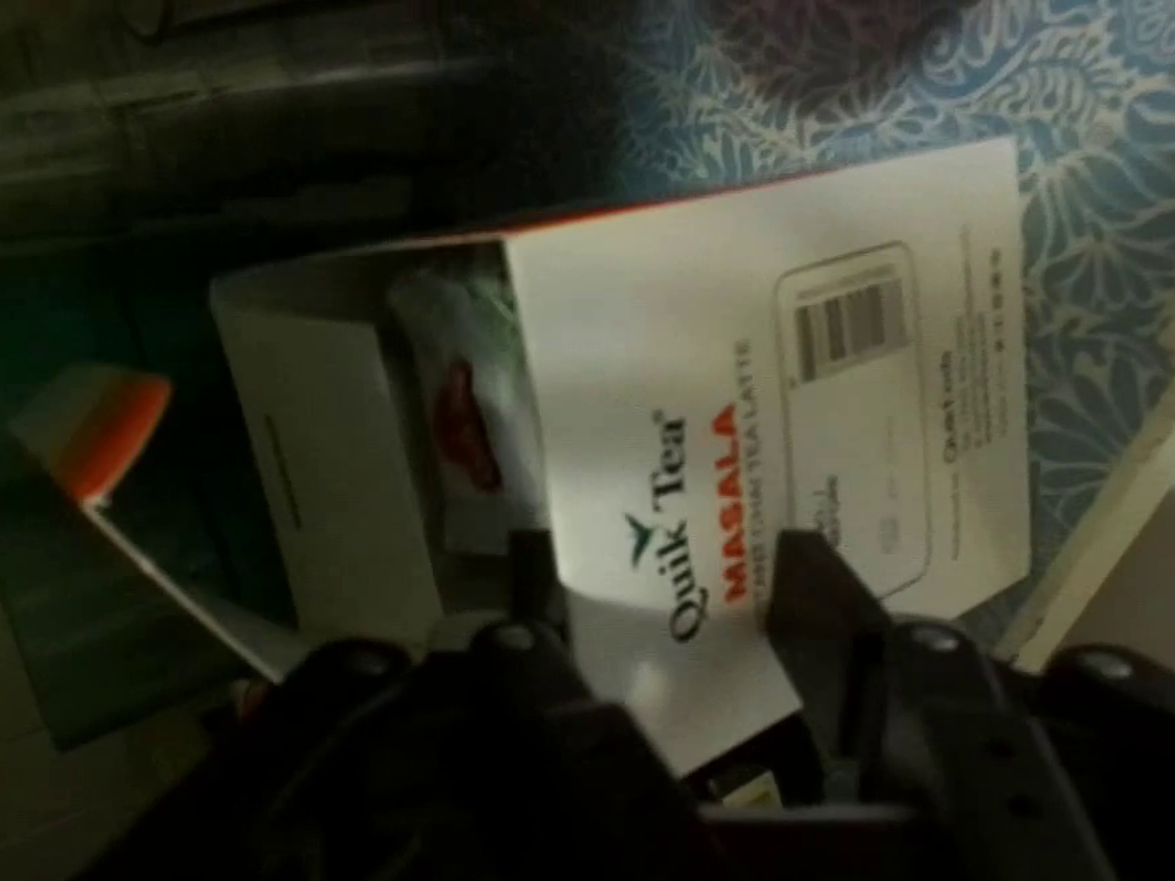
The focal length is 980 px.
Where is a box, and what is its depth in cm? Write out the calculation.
Pixel: (774, 335)
Endpoints: (610, 211), (704, 761)
Apparent size = √((704 - 610)² + (761 - 211)²) = 558 px
Physical size ≈ 9.2 cm
Depth = focal length · physical size / apparent size = 980 · 9.2 / 558 = 16.2 cm
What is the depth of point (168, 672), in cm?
31.1
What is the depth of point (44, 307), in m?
0.320
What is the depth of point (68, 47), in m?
0.289
